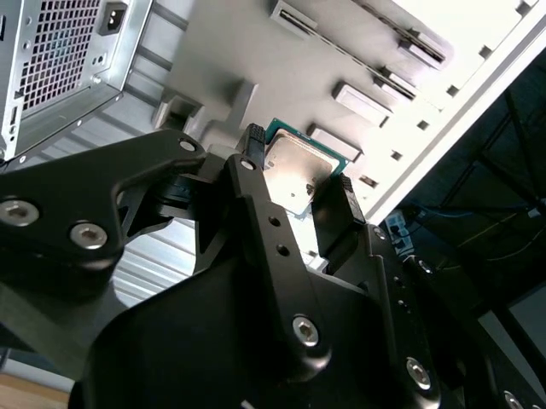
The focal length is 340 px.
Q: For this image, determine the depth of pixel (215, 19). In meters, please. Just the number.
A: 0.290
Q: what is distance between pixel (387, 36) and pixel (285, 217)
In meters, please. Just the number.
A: 0.267
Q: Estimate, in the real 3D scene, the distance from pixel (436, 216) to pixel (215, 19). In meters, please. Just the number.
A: 1.303
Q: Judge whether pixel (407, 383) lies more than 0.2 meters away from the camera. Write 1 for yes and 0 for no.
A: 0
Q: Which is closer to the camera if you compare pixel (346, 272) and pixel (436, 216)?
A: pixel (346, 272)
